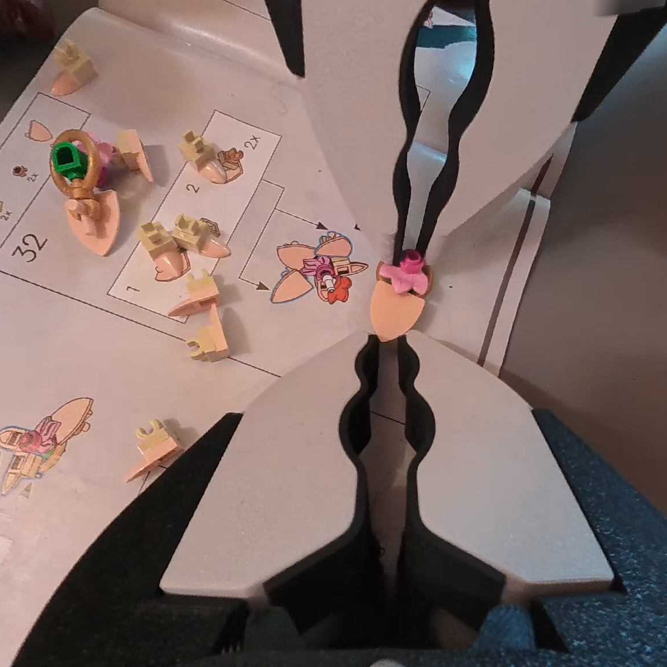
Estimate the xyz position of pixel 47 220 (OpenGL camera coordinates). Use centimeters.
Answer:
(-8.5, 3.3, -15.8)

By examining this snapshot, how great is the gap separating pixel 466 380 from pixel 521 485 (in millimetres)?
32

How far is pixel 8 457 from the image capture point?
13.4cm

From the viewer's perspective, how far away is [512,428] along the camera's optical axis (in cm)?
8.6

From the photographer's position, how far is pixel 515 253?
0.160m

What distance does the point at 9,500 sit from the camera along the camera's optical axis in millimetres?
130

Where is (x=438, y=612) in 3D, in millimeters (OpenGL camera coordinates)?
(31, -79, -122)

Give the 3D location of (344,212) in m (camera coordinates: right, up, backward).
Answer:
(0.006, 0.040, -0.163)

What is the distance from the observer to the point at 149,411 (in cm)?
13.9

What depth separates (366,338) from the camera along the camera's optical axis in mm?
120

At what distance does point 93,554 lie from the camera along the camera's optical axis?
7.1 cm

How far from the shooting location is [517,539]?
0.064m

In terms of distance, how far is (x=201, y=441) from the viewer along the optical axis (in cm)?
9.1
